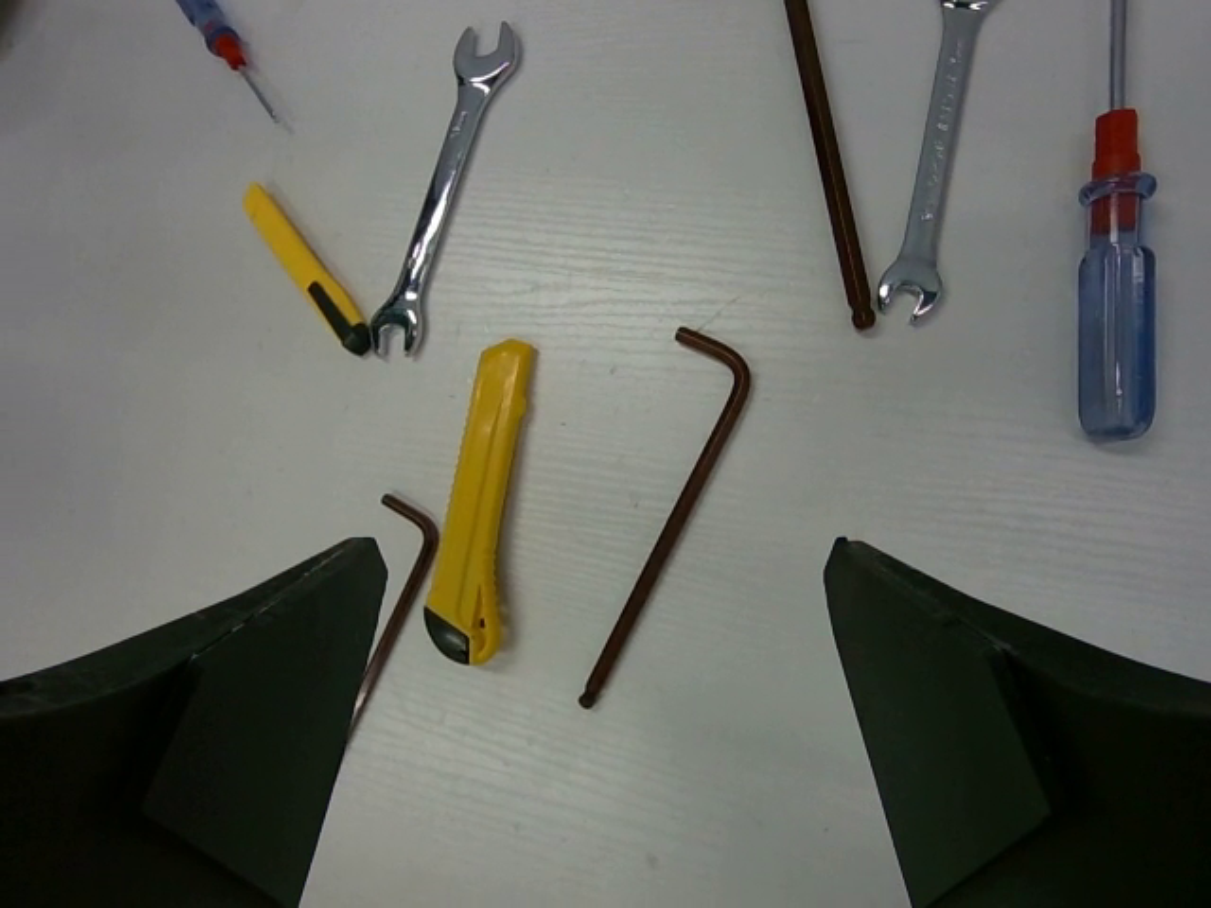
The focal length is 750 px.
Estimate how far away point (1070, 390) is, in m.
0.24
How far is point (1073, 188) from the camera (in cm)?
24.1
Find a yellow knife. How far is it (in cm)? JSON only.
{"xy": [475, 502], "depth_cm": 28.8}
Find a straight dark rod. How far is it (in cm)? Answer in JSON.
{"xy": [827, 161], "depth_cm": 26.1}
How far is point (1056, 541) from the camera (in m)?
0.23
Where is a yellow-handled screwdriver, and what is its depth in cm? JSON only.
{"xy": [301, 258], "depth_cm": 32.8}
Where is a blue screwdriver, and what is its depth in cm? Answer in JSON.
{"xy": [1117, 314], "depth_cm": 22.4}
